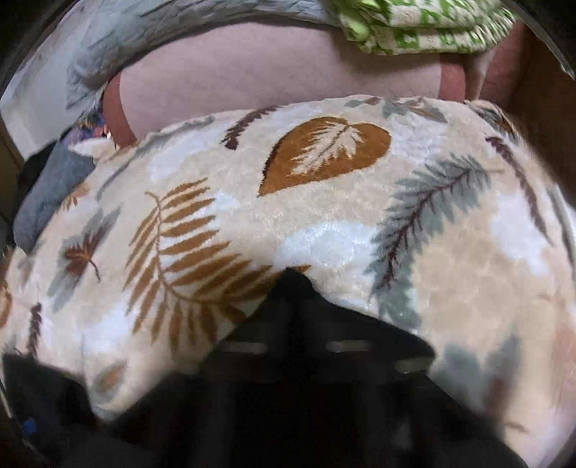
(1) Relative to the camera, is the point at (143, 180) farther off than the point at (422, 94)? True or false?
Solution: false
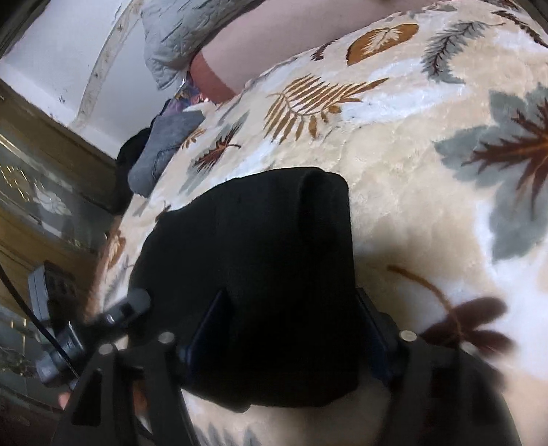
(2) Relative to the camera, is the point at (225, 76) farther off than the point at (448, 263)? True or false?
Solution: true
